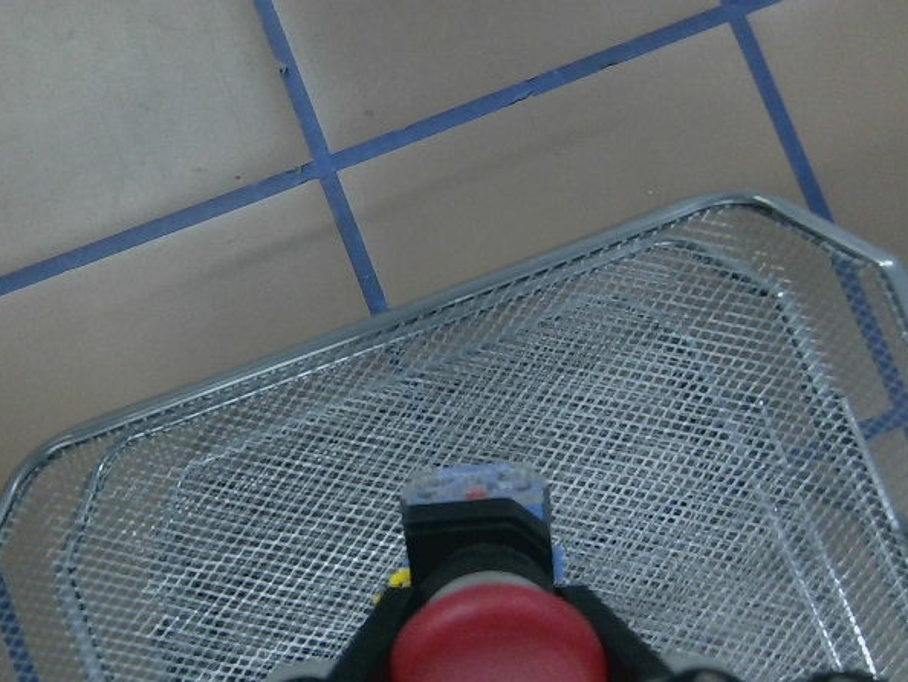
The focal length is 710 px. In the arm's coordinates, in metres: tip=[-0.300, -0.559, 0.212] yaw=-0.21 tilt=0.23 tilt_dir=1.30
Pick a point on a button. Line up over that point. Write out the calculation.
Button: pixel (497, 653)
Going straight down, the gripper lands at: (484, 623)
Offset right in the picture ~ -0.001 m
Offset up in the picture ~ 0.004 m
Picture right, in the arm's axes = (cos(yaw), sin(yaw)) = (cos(-0.21), sin(-0.21)) = (0.978, -0.208)
Picture up, in the arm's axes = (-sin(yaw), cos(yaw)) = (0.208, 0.978)
Move = offset right * picture right + offset up * picture up = -0.001 * (0.978, -0.208) + 0.004 * (0.208, 0.978) = (0.000, 0.004) m
Goal = tip + move = (-0.300, -0.559) + (0.000, 0.004) = (-0.300, -0.555) m
Length of the move = sqrt(0.000**2 + 0.004**2) = 0.004 m
Already lined up (within 0.02 m)? 0.004 < 0.02, so yes
